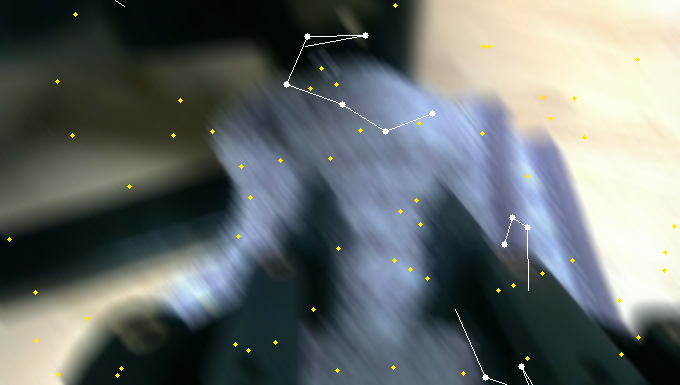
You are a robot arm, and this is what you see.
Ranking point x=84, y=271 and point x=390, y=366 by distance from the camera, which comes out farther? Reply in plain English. It's point x=84, y=271.
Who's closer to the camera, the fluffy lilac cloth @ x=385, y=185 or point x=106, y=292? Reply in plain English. The fluffy lilac cloth @ x=385, y=185 is closer to the camera.
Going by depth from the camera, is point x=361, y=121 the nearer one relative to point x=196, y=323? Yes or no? no
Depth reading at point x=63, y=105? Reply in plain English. Somewhere near 17.4 centimeters.
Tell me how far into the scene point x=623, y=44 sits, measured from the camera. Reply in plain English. It's about 16.6 centimeters away.
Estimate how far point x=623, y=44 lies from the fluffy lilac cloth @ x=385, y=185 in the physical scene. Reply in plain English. Best guess: 15.9 centimeters.
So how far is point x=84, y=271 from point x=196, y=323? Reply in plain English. 9.1 centimeters or so.
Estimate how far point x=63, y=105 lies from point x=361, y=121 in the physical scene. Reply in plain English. roughly 16.4 centimeters
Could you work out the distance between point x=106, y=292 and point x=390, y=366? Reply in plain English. It comes to 10.6 centimeters.
